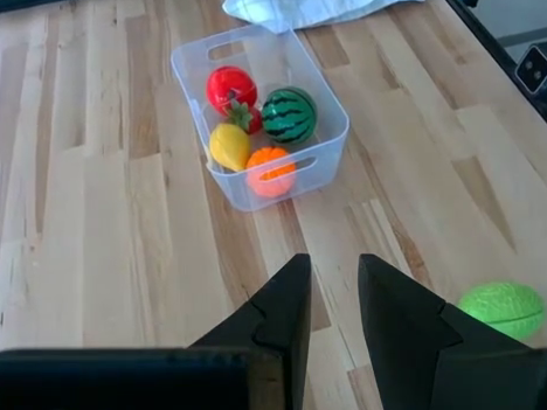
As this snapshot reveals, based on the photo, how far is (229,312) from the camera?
360 mm

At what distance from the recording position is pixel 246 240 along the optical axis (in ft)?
1.287

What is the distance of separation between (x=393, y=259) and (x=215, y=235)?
7.16 inches

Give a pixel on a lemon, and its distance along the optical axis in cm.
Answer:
(230,144), 39.7 cm

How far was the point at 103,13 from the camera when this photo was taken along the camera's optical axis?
0.628 m

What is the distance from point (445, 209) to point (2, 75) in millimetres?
625

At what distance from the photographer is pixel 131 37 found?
58.8 cm

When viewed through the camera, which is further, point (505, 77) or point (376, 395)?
point (505, 77)

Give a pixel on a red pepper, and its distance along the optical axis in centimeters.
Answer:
(230,88), 43.8 centimeters

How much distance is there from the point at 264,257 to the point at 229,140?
126 mm

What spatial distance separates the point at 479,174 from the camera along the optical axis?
39.7cm

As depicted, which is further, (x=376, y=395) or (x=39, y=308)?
(x=39, y=308)

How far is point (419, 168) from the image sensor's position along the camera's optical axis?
0.410m

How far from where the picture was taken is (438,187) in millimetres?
395

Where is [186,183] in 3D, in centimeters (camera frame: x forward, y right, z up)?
(43.9, -9.8, 2.4)

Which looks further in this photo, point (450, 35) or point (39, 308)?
point (450, 35)

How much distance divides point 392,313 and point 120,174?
43.3 cm

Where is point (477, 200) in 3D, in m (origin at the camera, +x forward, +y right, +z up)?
(0.381, 0.215, 0.005)

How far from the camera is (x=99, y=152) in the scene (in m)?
0.477

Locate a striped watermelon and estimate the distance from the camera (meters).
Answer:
(289, 115), 0.398 meters
